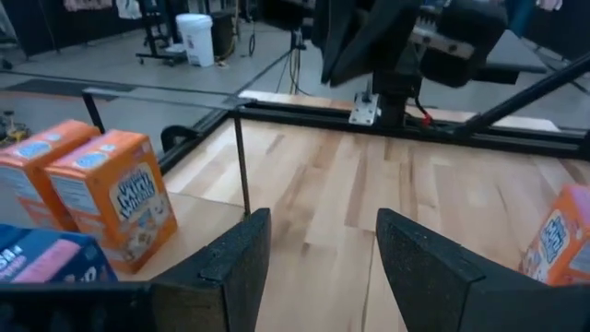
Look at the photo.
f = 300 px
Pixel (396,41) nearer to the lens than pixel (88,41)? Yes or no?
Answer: yes
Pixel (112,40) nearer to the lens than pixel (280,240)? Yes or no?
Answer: no
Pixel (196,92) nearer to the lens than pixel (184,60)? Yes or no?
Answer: yes
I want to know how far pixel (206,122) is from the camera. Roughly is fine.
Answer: about 2ft
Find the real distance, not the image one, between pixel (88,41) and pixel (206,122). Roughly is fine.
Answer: about 18ft
